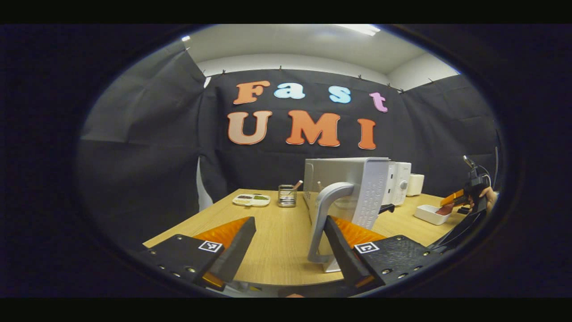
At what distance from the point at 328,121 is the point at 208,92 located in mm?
1056

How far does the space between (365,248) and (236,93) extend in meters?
1.25

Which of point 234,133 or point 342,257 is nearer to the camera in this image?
point 342,257

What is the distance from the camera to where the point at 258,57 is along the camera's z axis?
1.22 meters

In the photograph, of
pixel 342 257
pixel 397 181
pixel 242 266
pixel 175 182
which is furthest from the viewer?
pixel 175 182

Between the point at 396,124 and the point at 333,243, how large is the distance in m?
1.24

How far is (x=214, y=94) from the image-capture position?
100.5 centimetres

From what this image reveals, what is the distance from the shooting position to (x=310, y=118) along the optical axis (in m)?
0.94

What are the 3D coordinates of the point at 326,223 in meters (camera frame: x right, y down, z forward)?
(0.044, 0.074, 0.137)

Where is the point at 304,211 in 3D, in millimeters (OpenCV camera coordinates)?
(74, 214, 523)

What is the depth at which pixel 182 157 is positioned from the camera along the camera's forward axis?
740 mm

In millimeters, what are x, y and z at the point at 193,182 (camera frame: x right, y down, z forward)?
(-673, 159, 882)

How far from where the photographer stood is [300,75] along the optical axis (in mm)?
1024

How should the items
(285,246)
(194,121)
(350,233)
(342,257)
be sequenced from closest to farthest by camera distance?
(342,257), (350,233), (285,246), (194,121)

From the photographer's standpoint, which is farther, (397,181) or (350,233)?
(397,181)

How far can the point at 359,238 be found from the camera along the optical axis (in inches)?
3.49

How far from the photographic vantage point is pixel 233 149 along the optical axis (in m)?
0.96

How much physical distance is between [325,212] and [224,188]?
1058mm

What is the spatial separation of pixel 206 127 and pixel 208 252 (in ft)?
3.71

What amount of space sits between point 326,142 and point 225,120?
2.500ft

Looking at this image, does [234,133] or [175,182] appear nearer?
[175,182]

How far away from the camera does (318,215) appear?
0.14 m
